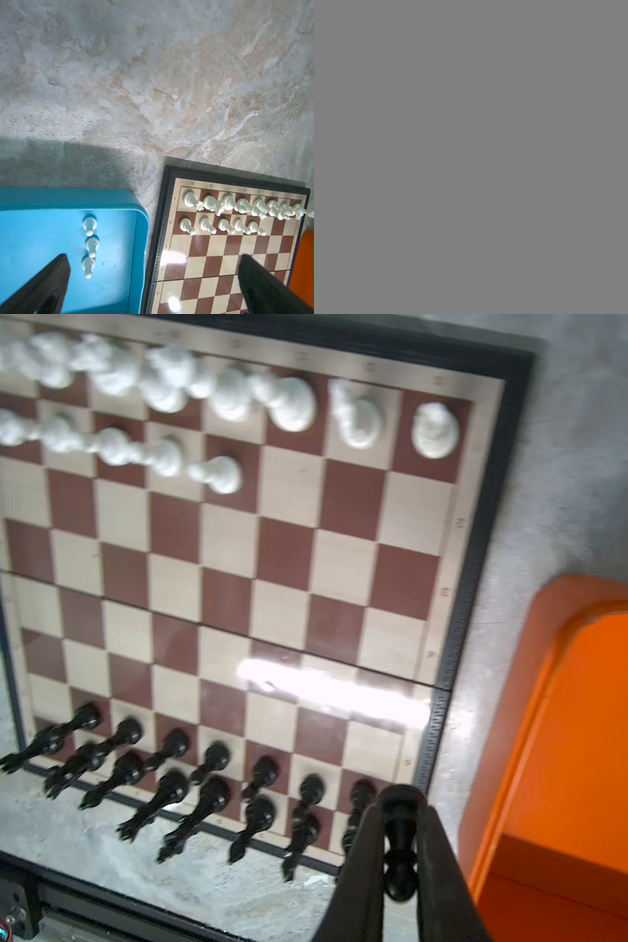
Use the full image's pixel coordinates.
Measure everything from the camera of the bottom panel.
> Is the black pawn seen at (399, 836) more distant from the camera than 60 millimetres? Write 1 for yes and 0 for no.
1
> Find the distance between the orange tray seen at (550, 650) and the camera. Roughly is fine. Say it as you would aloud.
One hundred sixteen millimetres
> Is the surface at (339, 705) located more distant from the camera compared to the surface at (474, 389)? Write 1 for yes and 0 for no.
1
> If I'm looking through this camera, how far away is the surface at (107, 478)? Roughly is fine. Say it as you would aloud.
Two hundred seventeen millimetres
